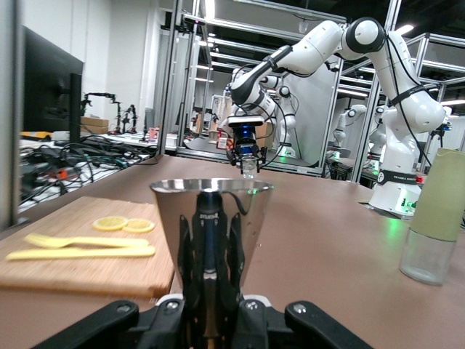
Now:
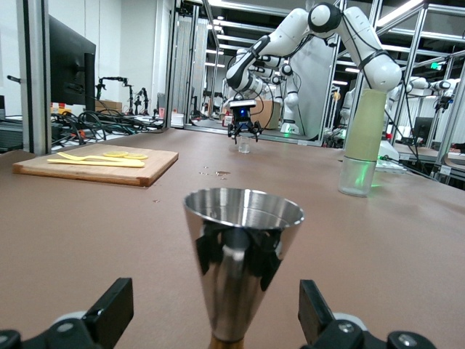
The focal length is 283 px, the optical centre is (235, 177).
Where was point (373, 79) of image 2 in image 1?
[415, 118]
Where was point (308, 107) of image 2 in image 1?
[305, 131]
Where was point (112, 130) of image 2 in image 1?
[100, 163]
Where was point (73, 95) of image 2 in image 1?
[54, 121]
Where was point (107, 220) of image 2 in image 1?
out of view
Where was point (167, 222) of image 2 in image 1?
out of view
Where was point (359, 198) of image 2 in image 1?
[434, 288]
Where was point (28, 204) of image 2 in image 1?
out of view
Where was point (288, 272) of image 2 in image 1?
out of view
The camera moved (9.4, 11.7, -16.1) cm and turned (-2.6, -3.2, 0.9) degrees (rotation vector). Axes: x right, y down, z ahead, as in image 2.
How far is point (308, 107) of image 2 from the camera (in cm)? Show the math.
Match in image 1: (305, 131)
Lens distortion: small
Corrected for the turn = (305, 131) rotated by (2.6, 3.2, -0.9) degrees = (322, 116)
Shift in x = 322 - 308 = 14 px
Pixels from centre = 322 - 235 = 87 px
Depth = (focal length * move right - pixels from centre * move ahead) / shift = (283 * 9.4 - 87 * (-16.1)) / 14 = (2660.2 - (-1400.7)) / 14 = 4060.9 / 14 = 290.1 cm
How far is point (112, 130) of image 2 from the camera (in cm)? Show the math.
Match in image 1: (100, 163)
Lens distortion: small
Corrected for the turn = (100, 163) rotated by (2.6, 3.2, -0.9) degrees = (118, 153)
Shift in y = 153 - 130 = 23 px
Pixels from centre = 153 - 177 = -24 px
Depth = (focal length * move down - pixels from centre * move ahead) / shift = (283 * 11.7 - (-24) * (-16.1)) / 23 = (3311.1 - 386.4) / 23 = 2924.7 / 23 = 127.2 cm
